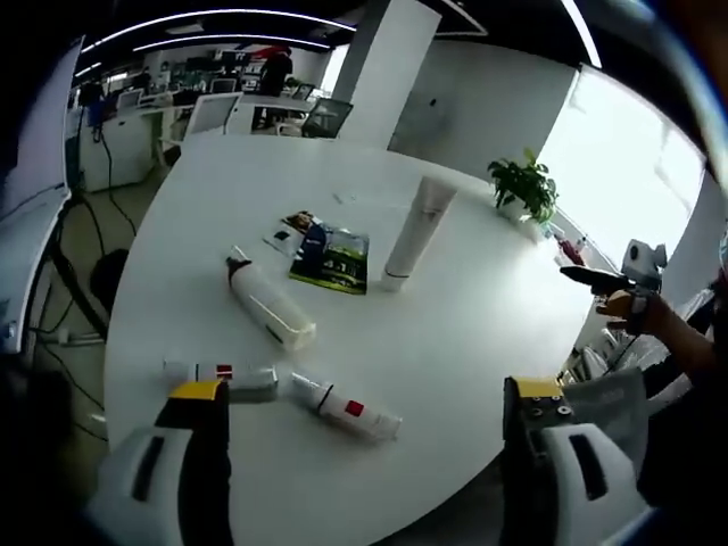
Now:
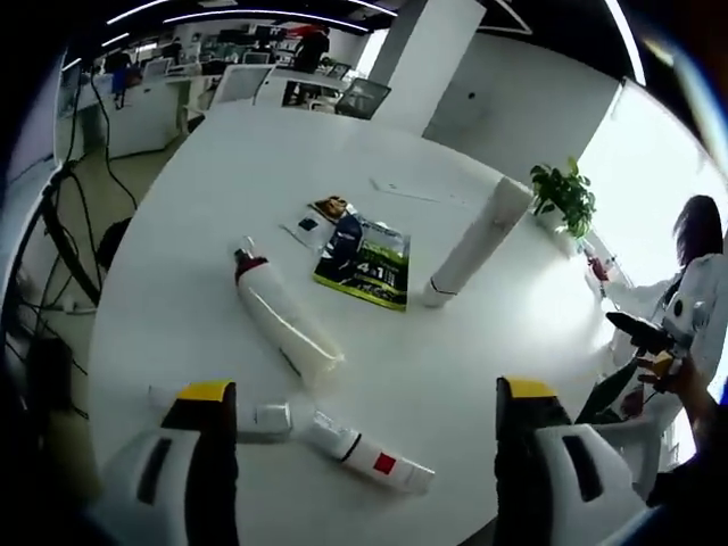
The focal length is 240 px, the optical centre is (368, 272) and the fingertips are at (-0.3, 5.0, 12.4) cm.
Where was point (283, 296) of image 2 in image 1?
[267, 289]
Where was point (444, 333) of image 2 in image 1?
[402, 310]
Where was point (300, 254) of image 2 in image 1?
[277, 258]
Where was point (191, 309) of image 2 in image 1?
[193, 305]
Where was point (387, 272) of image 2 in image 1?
[349, 266]
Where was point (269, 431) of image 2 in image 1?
[259, 387]
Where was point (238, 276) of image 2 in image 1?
[230, 276]
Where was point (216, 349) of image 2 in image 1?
[215, 333]
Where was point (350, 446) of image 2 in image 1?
[324, 392]
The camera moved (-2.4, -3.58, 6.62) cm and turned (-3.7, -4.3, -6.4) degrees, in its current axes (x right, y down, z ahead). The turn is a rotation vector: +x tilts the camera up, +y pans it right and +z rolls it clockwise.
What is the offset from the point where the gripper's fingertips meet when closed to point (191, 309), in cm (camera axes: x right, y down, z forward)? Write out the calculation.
In image 1: (193, 305)
Lens distortion: too large to triangulate
Depth: about 19.3 cm
Right of the camera: about -18.0 cm
Down from the camera: about 3.8 cm
From the fingertips = (right, down, depth) - fingertips = (-18.0, 3.8, 19.3) - (-0.3, 5.0, 12.4) = (-17.7, -1.2, 6.9) cm
Would closing now pinch that exact spot? no
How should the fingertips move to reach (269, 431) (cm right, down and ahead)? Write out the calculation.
In image 1: (259, 387)
Lens distortion: too large to triangulate
Depth: about 13.9 cm
Right of the camera: about -7.4 cm
Down from the camera: about 11.9 cm
From the fingertips = (right, down, depth) - fingertips = (-7.4, 11.9, 13.9) - (-0.3, 5.0, 12.4) = (-7.1, 6.9, 1.5) cm
Would closing now pinch that exact spot? no
